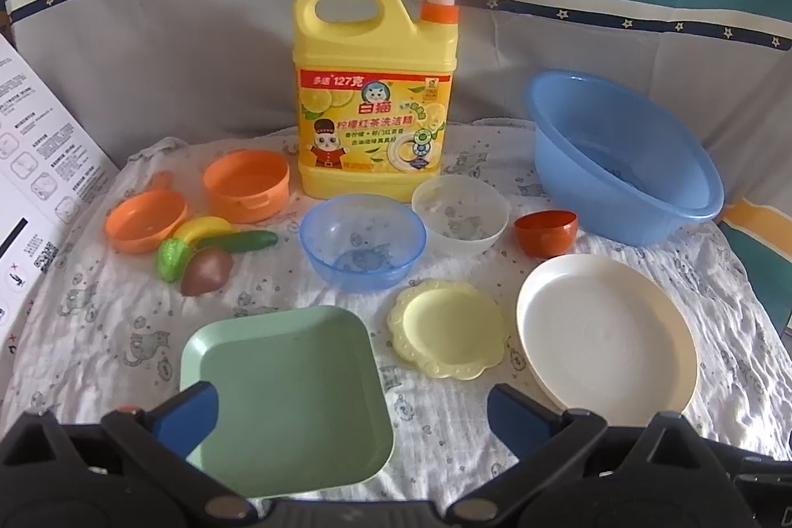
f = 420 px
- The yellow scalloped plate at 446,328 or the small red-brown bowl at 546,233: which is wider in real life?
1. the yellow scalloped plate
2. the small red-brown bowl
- 1. the yellow scalloped plate
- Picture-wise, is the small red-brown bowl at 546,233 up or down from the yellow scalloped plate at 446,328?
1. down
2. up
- 2. up
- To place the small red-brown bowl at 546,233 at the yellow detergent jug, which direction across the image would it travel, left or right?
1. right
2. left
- 2. left
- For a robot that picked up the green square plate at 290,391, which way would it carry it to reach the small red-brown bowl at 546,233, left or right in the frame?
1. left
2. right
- 2. right
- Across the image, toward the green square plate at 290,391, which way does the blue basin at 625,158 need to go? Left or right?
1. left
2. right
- 1. left
